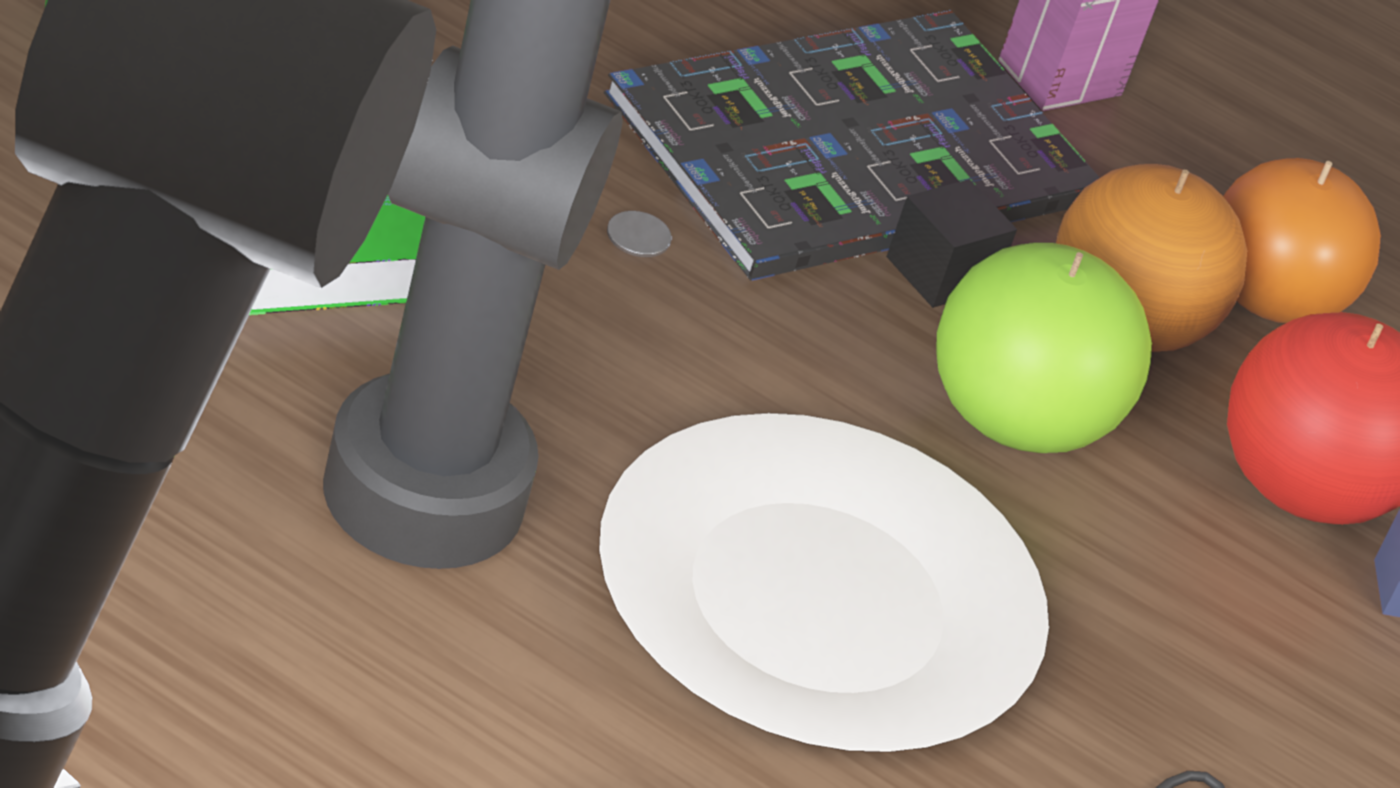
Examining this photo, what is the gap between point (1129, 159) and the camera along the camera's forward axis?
1.530m

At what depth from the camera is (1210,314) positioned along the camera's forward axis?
1.403 meters

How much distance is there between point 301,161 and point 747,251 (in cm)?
77.8

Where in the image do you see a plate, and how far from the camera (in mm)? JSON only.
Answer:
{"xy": [824, 582], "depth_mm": 1292}

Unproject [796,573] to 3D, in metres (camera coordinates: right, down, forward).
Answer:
(0.035, 0.065, 1.292)

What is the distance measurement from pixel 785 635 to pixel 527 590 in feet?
0.307

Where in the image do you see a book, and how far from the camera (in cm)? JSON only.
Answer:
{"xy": [844, 138], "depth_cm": 147.9}

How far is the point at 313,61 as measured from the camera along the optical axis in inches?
25.20

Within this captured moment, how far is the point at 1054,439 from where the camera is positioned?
1.343m

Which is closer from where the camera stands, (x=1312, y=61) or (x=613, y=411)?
(x=613, y=411)

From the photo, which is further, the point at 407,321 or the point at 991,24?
the point at 991,24

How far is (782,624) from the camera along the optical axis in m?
1.271

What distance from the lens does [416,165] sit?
1.152 metres

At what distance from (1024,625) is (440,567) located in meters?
0.213

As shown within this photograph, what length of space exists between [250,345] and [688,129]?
9.13 inches

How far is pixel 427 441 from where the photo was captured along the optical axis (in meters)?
1.232

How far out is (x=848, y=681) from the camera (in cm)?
125.8

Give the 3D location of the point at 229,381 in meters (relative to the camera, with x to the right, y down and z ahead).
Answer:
(-0.173, -0.005, 1.304)

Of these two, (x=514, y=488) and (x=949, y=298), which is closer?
(x=514, y=488)
